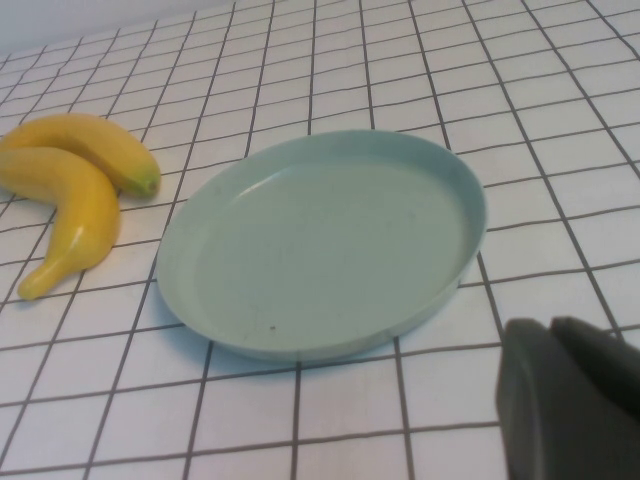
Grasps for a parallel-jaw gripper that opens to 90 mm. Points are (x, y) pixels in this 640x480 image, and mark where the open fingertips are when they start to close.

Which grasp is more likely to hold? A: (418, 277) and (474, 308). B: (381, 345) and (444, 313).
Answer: A

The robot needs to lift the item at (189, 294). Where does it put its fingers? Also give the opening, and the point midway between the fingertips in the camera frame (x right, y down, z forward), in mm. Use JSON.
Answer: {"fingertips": [[424, 255], [486, 294]], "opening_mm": 42, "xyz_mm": [72, 14, 302]}

